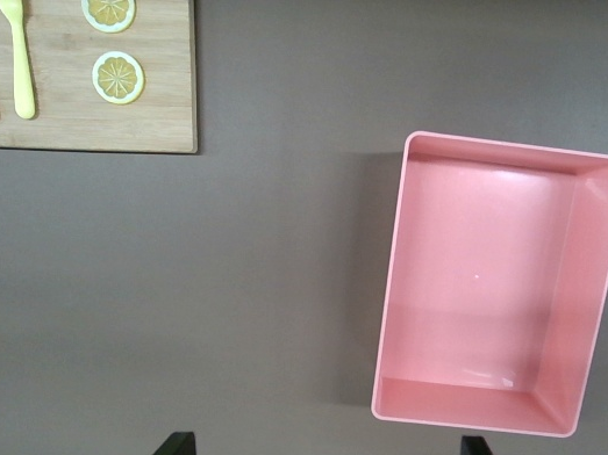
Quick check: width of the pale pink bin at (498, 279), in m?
The pale pink bin at (498, 279): about 0.254 metres.
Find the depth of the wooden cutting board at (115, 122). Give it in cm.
About 54.0 centimetres.
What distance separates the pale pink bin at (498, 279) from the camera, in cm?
58.5 centimetres from the camera.
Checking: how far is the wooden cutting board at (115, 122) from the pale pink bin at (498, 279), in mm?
~514 millimetres
